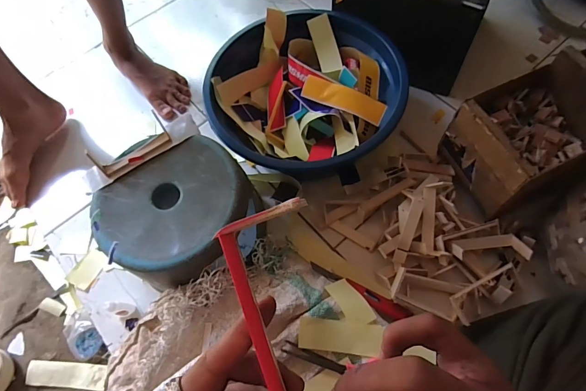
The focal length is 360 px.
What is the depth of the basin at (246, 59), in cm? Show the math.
Endpoints: (202, 94), (408, 94)
Real size ≈ 39.8 cm
Size in the image = 408 − 202 = 206 px
Distance = focal length × real size ÷ size in the image = 360 × 39.8 ÷ 206 = 69.6 cm
